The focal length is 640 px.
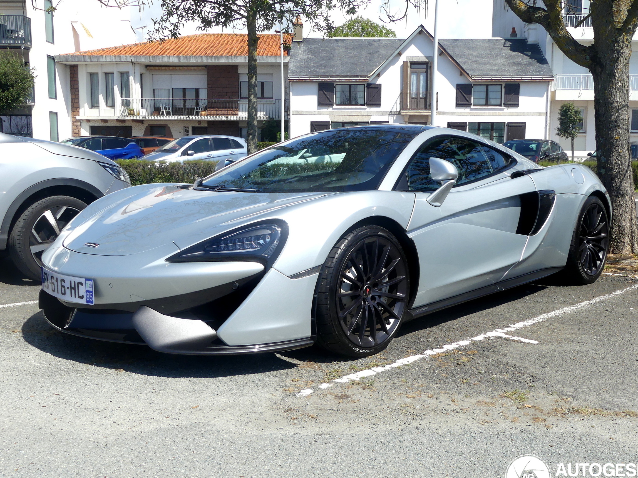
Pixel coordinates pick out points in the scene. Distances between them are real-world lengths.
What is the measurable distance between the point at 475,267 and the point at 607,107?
11.3 ft

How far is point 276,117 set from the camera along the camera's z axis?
39826 millimetres

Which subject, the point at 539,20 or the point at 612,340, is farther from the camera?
the point at 539,20

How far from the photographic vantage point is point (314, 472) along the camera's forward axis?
7.60 feet

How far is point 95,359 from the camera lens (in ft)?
11.4

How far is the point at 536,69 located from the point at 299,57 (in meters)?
14.1

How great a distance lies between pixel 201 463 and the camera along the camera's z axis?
2.37 m

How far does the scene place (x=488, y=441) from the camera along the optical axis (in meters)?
2.58

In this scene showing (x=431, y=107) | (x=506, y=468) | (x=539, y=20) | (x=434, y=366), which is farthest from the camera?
(x=431, y=107)

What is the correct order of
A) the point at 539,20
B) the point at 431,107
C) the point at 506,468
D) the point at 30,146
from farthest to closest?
the point at 431,107 > the point at 539,20 > the point at 30,146 > the point at 506,468

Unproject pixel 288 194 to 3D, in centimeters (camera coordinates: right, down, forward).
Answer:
(-18, -26, 378)

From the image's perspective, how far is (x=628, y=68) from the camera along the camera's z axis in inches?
262

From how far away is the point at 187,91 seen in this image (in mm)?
39950

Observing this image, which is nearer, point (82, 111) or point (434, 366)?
point (434, 366)

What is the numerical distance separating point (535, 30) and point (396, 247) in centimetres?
4038

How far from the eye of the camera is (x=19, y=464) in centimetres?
235

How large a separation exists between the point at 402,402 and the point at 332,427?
432 millimetres

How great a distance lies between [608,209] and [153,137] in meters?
25.3

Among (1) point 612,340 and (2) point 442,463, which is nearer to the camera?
(2) point 442,463

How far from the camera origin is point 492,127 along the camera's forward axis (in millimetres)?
38788

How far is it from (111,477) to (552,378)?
7.22 feet

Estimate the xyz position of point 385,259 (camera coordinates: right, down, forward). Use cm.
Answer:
(37, 12, 362)

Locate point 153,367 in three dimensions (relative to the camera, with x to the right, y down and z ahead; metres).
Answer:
(-0.88, 0.68, 3.40)
